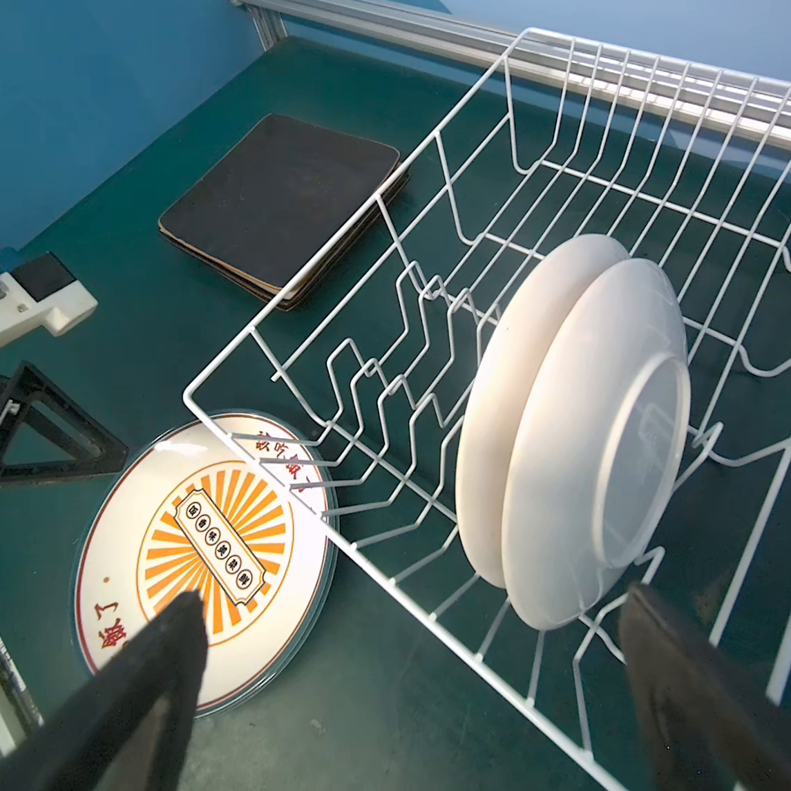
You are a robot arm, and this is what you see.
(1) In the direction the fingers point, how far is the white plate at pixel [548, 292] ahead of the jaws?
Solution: Close to 143 millimetres.
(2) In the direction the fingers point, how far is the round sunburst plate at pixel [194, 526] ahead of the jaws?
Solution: Close to 211 millimetres.
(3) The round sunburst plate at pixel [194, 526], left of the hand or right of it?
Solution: From what I can see, left.
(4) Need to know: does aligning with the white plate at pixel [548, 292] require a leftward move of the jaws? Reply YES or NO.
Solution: NO
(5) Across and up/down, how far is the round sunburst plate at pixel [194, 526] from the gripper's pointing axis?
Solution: You'd move 163 millimetres left and 200 millimetres down.
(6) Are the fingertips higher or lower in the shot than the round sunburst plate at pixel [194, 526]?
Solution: The fingertips are lower in the shot.
